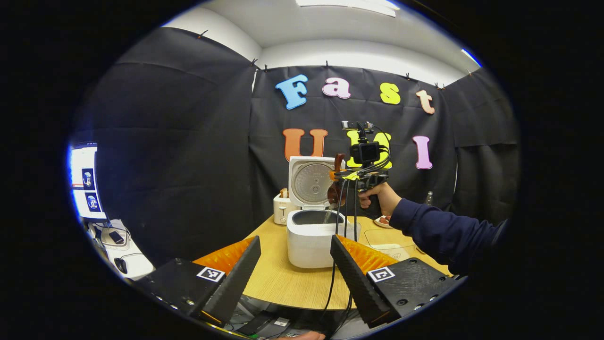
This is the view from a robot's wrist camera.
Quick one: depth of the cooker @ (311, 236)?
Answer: 36.3 centimetres
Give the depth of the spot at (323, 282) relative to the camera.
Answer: 33.1 centimetres
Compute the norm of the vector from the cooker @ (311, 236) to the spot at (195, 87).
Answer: 101.0 centimetres
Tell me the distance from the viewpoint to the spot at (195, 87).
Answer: 56.2 centimetres
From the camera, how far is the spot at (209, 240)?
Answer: 73.6 centimetres
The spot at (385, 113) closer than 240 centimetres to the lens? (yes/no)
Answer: yes
